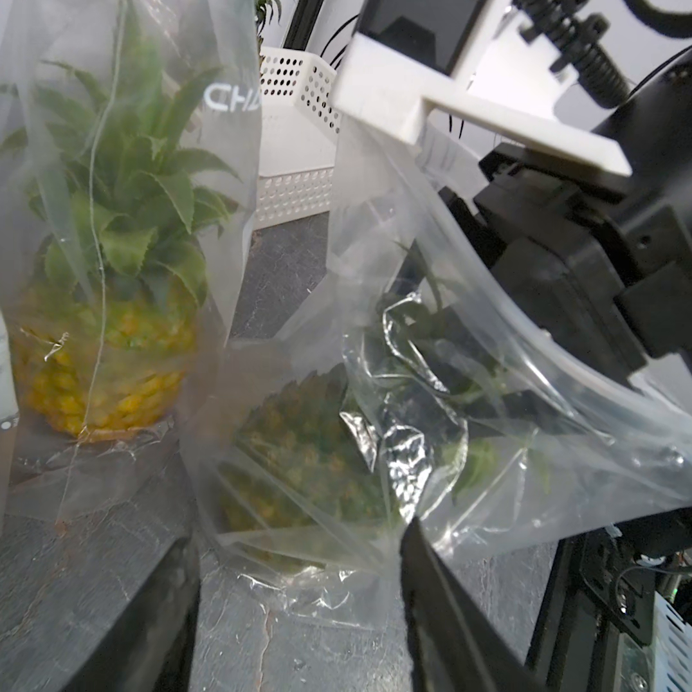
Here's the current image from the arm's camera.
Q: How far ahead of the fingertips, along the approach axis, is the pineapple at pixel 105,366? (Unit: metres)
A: 0.106 metres or so.
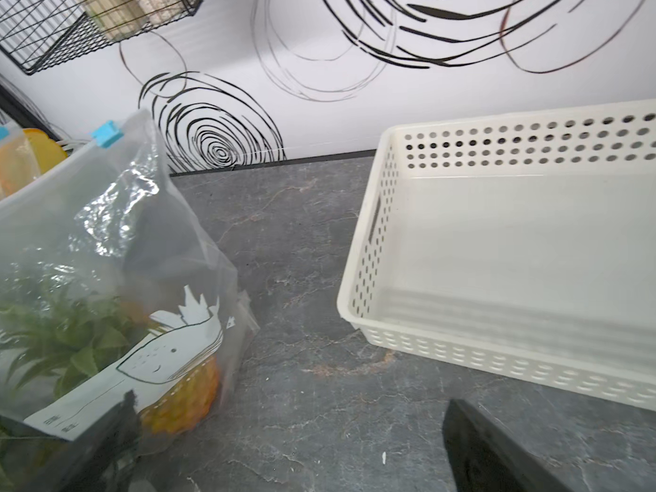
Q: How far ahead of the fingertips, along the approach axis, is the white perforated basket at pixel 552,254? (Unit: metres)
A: 0.224 metres or so.
